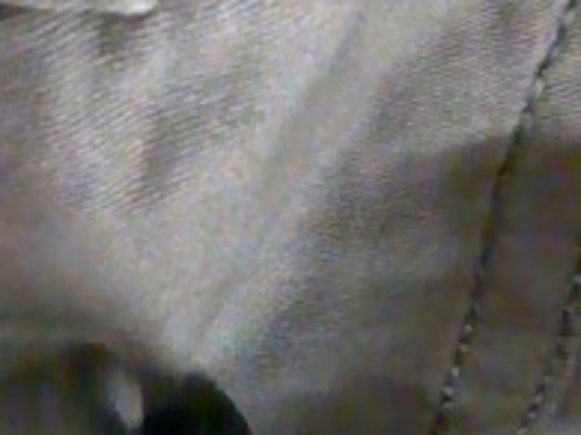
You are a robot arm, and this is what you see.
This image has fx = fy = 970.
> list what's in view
stitched fabric, a dark rounded object at the bottom edge
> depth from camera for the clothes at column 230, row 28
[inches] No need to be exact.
3 inches
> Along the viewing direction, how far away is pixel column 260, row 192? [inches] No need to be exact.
4 inches
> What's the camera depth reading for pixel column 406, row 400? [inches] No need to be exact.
5 inches
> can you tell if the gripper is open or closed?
no, there isn't enough of the gripper in view to tell if it's open or closed.
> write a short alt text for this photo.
a blurry close-up of greyish-beige twill fabric with dark stitching down the right side.
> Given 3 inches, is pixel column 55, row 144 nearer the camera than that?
no
